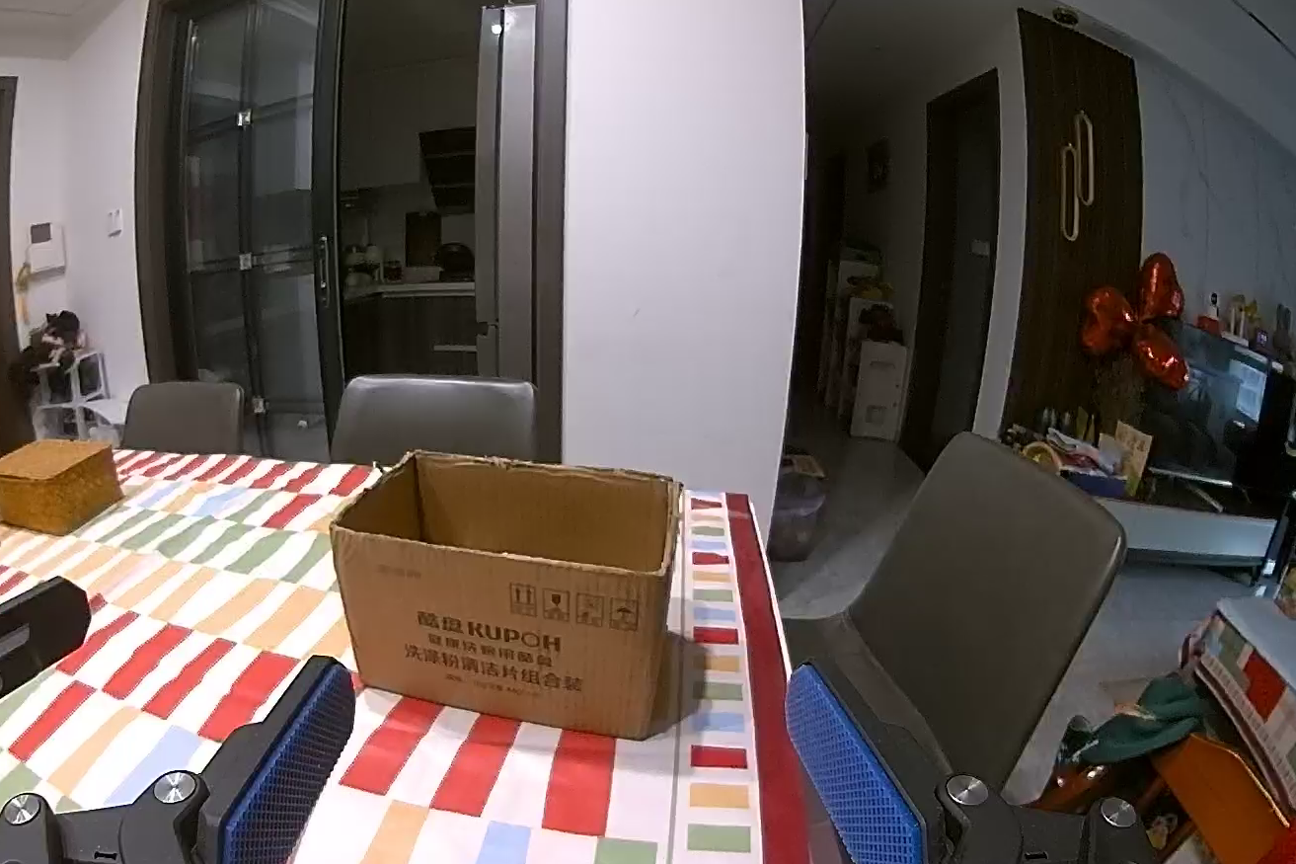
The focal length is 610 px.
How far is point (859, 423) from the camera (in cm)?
339.9
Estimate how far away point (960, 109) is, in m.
2.201
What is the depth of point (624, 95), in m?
1.269
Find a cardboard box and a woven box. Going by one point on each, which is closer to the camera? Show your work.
Cardboard box: pixel (498, 586), depth ≈ 37.8 cm
Woven box: pixel (48, 488), depth ≈ 63.5 cm
Comparison: 37.8 < 63.5
Closer: cardboard box
